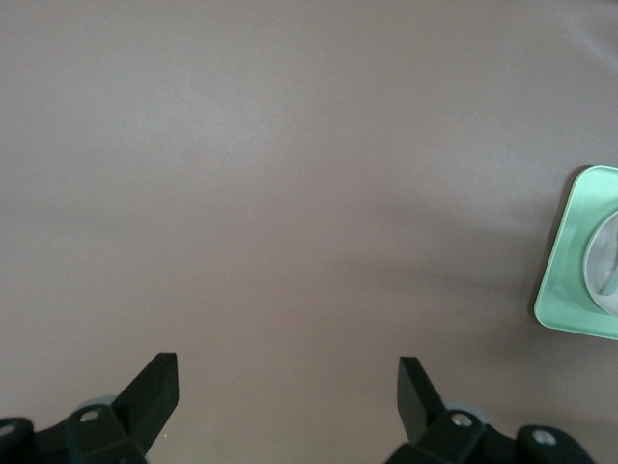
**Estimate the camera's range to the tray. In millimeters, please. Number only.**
596

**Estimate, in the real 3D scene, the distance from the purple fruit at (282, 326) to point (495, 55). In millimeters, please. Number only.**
Not in this picture.

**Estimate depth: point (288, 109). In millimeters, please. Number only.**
558

